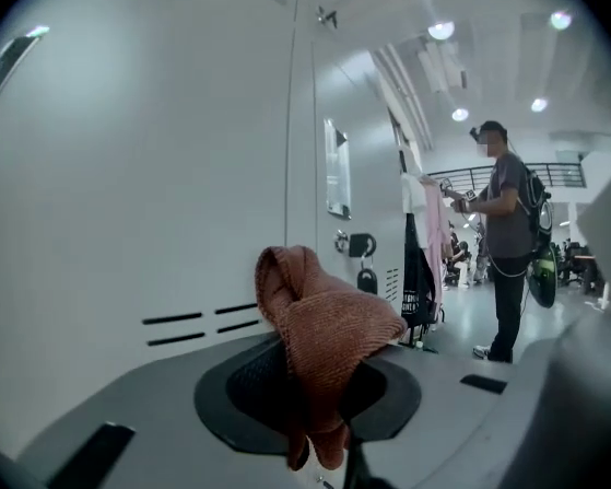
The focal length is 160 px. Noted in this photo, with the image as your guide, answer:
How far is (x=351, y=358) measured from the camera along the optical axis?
0.07 m

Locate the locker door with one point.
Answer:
(113, 216)

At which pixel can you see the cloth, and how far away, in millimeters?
[326,324], 81 millimeters

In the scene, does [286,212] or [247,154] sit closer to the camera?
[247,154]

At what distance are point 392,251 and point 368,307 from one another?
8.77 inches

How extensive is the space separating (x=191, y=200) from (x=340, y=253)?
128mm

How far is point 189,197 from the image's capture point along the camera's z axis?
7.0cm

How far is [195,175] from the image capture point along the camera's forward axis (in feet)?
0.23

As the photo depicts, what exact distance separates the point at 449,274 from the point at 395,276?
13.300ft

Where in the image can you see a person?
(505,248)

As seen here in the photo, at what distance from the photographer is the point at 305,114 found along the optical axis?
129 mm

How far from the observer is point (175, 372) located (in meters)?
0.05

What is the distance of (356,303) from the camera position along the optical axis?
85 mm

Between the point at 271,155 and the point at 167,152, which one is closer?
the point at 167,152

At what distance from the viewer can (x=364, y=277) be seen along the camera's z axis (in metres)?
0.14

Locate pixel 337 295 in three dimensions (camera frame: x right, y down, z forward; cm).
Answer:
(1.8, 2.9, 8.9)

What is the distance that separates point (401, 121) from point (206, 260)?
19.199 feet

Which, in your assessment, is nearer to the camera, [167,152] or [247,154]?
[167,152]

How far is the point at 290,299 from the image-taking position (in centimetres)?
10.3

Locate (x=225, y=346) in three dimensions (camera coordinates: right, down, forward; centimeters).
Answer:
(-4.5, 5.7, 7.7)
